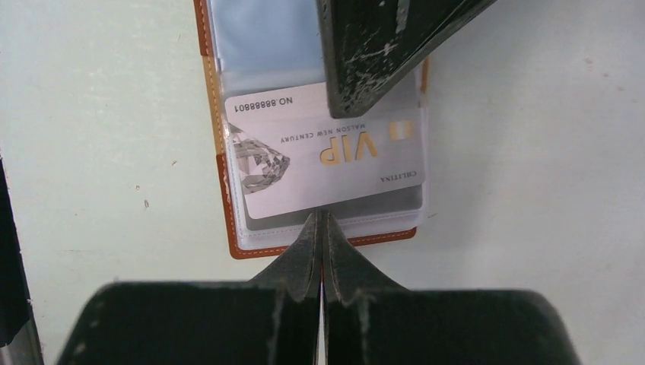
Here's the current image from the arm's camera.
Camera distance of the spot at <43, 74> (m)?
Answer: 0.131 m
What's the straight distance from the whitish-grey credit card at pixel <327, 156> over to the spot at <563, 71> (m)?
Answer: 0.141 m
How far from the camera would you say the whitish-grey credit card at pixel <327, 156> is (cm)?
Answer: 14.7 cm
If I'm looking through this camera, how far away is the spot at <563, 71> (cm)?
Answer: 17.7 cm
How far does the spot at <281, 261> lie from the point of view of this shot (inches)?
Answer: 3.5 in
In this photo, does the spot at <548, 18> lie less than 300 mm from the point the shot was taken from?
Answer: yes
